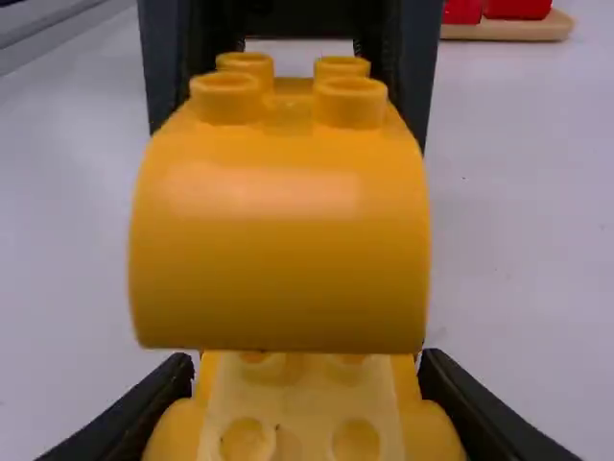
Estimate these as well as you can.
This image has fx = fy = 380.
[request] Between the curved yellow block at <279, 250> and the spot at <241, 76>, what's the distance?
[reply] 1.0 inches
[request] Is the spot at <80, 200> further away from the camera than the spot at <241, 76>?
[reply] yes
[request] From the camera, how far is the curved yellow block at <279, 250>?
[reply] 1.6 inches
[request] Depth order question: does the spot at <68, 306> come after the spot at <70, 150> going away from the camera?
[reply] no
[request] Give me the depth of the spot at <497, 338>.
[reply] 4.6 inches
